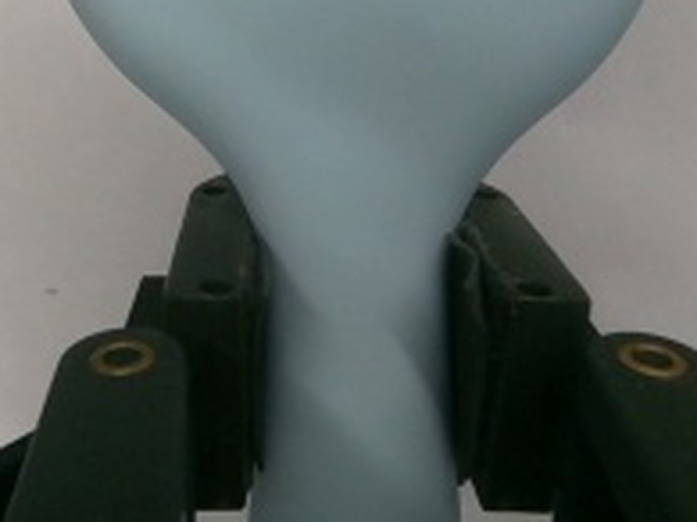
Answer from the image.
Please report the distance between the lens and the hairbrush seen at 348,58. Approximately 69 millimeters.
Please report the distance between the lens and the spot at pixel 91,66. Approximately 191 millimeters.
Please report the distance between the lens and the spot at pixel 334,516. Approximately 74 millimeters.
Please report the distance between the lens and the spot at pixel 666,44. Approximately 196 millimeters.
Please report the distance between the lens and the spot at pixel 19,237. Approximately 174 millimeters.
Please report the distance between the lens and the spot at pixel 51,87. Approximately 188 millimeters.
Next, the distance between the spot at pixel 366,513 and the hairbrush seen at 348,58. That's roughly 42 millimeters.
Estimate depth: the spot at pixel 323,98. Approximately 70 millimeters.
